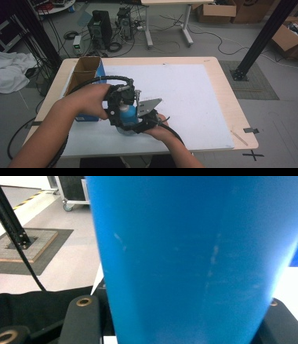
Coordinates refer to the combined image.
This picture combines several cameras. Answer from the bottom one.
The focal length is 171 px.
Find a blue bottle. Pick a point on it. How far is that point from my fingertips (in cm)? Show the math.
Where the fingertips would meet: pixel (162, 275), depth ~ 11.2 cm
Blue bottle: pixel (187, 258), depth ~ 4.1 cm
Forward = object depth - fingertip depth = 4.1 - 11.2 = -7.1 cm
Right of the fingertips ~ 0.0 cm
Down from the fingertips ~ -0.9 cm
Total distance = sqrt(forward**2 + right**2 + down**2) = sqrt((-7.1)**2 + 0.0**2 + (-0.9)**2) = 7.2 cm
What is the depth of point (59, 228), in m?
1.60
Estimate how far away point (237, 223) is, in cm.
3.6
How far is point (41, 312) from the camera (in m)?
0.30
